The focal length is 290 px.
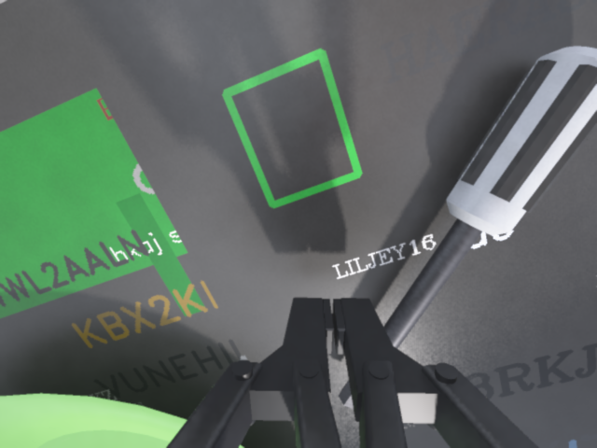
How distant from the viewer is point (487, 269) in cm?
10.7

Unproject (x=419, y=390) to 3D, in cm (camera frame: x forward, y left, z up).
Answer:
(6.4, -2.7, -3.7)

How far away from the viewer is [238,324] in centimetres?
11.8

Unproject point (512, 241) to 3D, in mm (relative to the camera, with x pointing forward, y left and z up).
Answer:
(103, -76, -6)

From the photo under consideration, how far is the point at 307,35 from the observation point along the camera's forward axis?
0.271 ft

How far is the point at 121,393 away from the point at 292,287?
0.10 metres

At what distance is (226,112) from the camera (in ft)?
0.29

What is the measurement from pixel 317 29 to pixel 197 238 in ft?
0.25

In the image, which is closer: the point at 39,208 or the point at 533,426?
the point at 39,208

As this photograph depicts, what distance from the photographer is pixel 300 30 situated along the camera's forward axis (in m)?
0.08

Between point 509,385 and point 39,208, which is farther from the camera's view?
point 509,385

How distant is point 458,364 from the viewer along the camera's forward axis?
123mm

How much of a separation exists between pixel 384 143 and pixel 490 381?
11.4 centimetres

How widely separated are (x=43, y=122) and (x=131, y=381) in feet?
0.36

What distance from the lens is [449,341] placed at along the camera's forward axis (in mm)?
119

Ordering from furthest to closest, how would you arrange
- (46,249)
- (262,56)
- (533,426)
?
(533,426) > (46,249) > (262,56)

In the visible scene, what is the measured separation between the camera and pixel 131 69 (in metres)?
0.09

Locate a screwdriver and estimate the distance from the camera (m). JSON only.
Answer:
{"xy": [508, 171], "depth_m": 0.076}
